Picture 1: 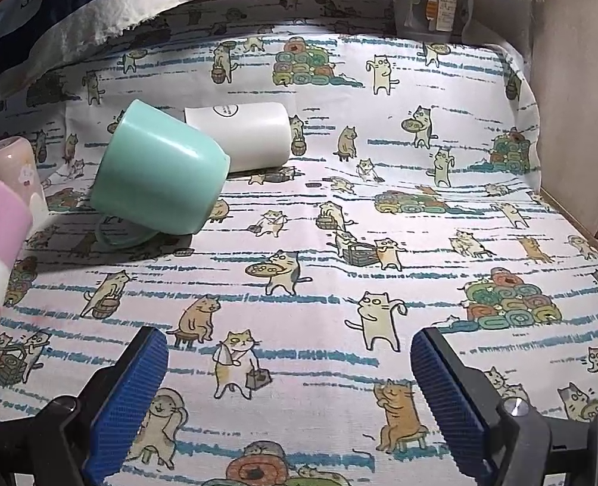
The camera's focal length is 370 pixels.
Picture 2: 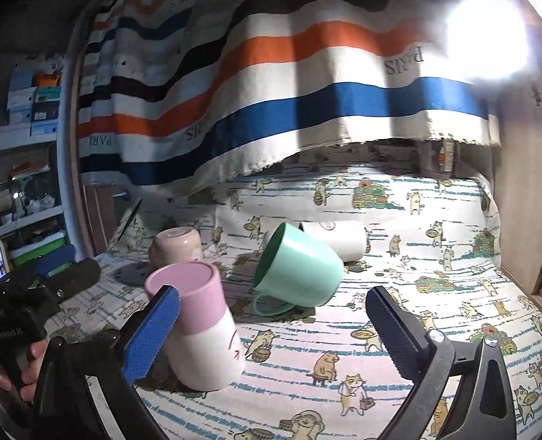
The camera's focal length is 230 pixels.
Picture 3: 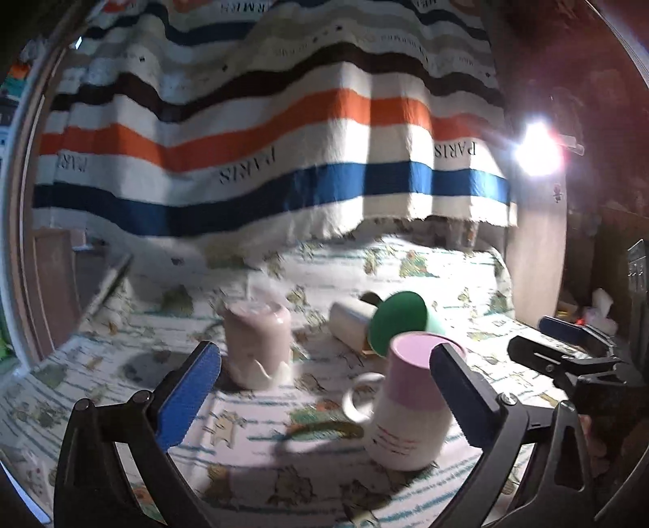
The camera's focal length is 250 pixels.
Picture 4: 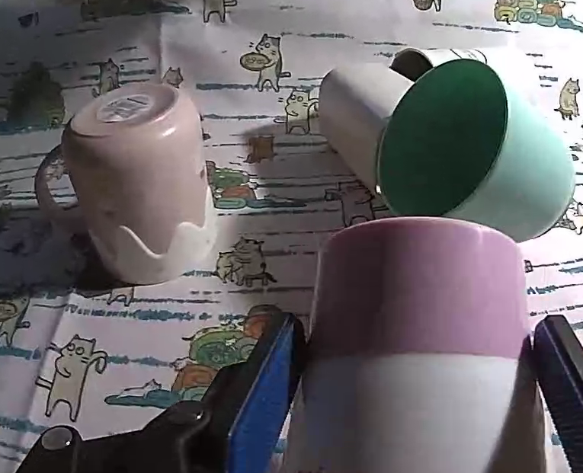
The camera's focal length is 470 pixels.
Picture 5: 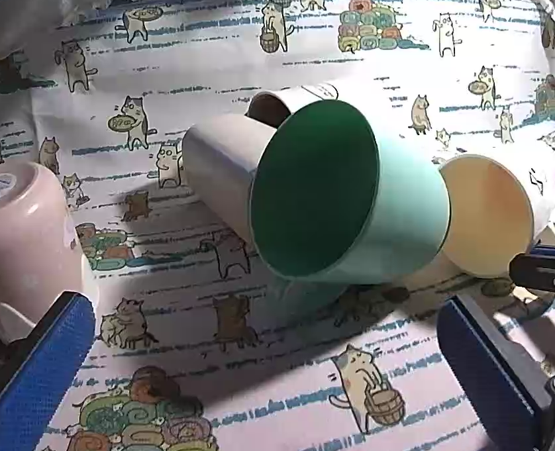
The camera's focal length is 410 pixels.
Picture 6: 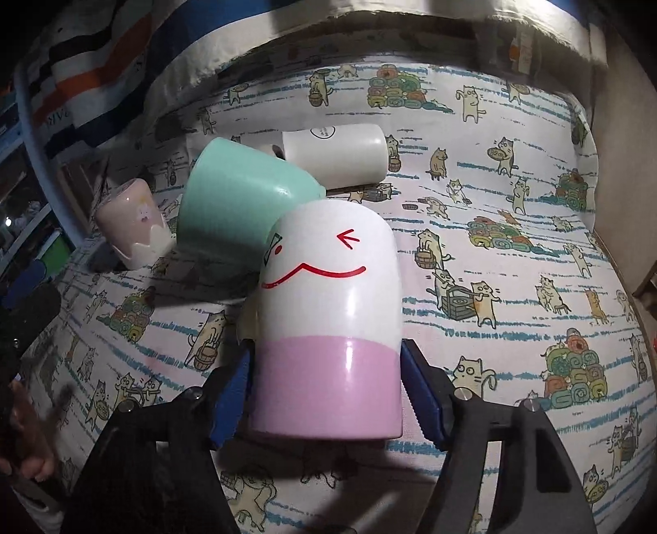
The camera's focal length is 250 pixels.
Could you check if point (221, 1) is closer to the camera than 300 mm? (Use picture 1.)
No

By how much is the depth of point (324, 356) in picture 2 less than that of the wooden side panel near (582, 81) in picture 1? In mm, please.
81 mm

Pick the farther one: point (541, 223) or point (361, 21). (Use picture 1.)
Point (361, 21)

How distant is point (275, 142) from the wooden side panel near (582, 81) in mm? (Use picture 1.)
Approximately 351 mm

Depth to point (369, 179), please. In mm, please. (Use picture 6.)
Approximately 271 mm

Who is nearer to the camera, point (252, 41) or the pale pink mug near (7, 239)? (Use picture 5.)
The pale pink mug near (7, 239)

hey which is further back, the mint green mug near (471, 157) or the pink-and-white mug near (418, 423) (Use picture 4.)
The mint green mug

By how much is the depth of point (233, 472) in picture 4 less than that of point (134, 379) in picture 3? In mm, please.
161 mm

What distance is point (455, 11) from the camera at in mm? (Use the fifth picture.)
Approximately 380 mm

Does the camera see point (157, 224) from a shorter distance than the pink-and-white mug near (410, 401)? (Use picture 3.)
No

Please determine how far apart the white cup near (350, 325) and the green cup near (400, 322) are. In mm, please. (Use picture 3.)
Approximately 84 mm

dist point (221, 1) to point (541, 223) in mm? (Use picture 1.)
Approximately 559 mm

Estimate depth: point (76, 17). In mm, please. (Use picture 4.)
Approximately 381 mm

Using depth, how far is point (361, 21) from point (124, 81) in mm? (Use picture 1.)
Approximately 359 mm

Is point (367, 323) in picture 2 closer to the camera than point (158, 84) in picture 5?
Yes

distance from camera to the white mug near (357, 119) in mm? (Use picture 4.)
Approximately 303 mm

